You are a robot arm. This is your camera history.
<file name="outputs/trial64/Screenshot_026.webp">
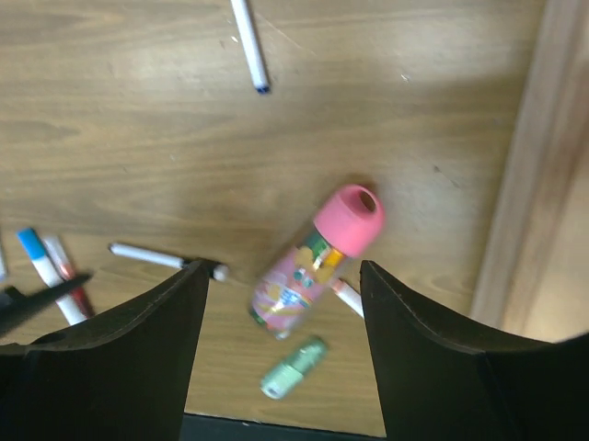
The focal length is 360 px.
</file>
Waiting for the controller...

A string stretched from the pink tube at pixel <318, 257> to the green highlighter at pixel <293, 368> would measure 5 inches.
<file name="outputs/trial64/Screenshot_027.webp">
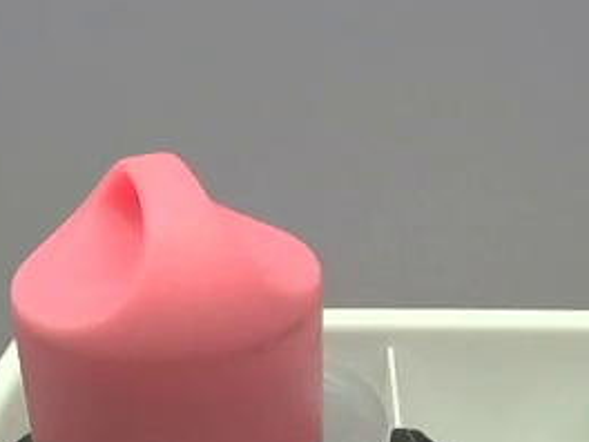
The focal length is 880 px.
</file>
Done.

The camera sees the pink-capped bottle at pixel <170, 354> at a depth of 4 inches.
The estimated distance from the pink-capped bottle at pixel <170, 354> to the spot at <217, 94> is 11 inches.
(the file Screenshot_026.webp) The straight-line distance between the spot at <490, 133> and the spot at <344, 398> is 11 inches.
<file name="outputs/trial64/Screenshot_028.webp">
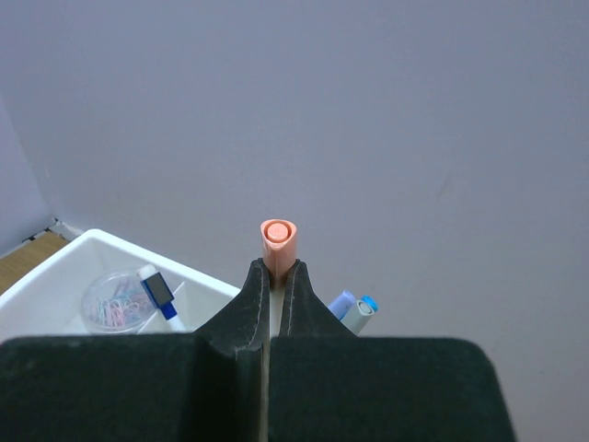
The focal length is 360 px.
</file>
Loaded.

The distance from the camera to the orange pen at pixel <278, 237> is 5 inches.
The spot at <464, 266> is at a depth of 13 inches.
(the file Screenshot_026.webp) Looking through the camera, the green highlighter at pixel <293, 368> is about 13 inches away.
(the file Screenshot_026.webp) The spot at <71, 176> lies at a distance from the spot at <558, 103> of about 14 inches.
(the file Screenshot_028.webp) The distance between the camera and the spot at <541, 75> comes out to 9 inches.
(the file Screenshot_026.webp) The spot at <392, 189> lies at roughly 11 inches from the camera.
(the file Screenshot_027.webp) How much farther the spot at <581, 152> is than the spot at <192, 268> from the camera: 10 inches.
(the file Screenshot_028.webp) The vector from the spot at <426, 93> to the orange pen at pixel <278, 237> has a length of 8 inches.
